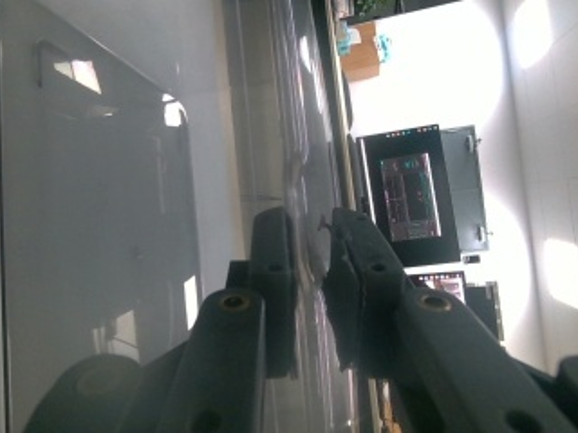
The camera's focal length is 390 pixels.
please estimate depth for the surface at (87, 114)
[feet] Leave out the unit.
0.6
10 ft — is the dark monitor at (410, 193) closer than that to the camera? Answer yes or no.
yes
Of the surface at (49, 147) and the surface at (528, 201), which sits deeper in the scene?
surface at (528, 201)
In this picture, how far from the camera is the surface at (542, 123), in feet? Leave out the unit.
11.7
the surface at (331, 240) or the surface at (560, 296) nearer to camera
surface at (331, 240)
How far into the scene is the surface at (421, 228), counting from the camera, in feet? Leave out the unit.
5.6
